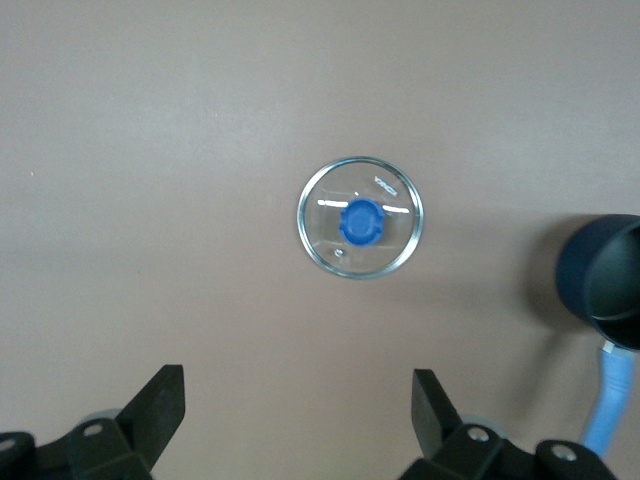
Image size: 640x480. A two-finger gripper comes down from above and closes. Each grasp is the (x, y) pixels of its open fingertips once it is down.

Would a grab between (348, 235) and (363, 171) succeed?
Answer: No

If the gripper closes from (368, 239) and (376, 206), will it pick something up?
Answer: No

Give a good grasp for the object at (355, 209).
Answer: [[331, 230], [388, 209]]

